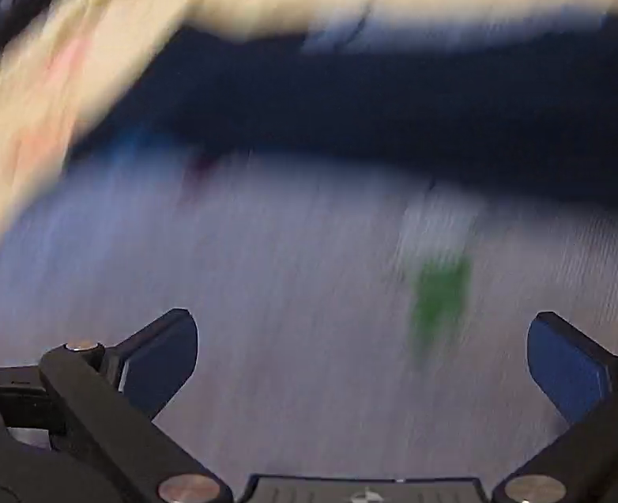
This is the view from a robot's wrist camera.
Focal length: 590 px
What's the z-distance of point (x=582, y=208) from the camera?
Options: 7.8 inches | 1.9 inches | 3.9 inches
7.8 inches
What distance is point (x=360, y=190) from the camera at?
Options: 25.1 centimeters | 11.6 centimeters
25.1 centimeters
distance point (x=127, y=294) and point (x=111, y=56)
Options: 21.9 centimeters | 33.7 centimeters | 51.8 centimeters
33.7 centimeters
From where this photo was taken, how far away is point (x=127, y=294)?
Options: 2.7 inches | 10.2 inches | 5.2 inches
10.2 inches
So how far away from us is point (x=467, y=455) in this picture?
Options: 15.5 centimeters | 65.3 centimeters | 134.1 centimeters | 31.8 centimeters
15.5 centimeters
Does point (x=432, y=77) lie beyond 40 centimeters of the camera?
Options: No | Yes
No
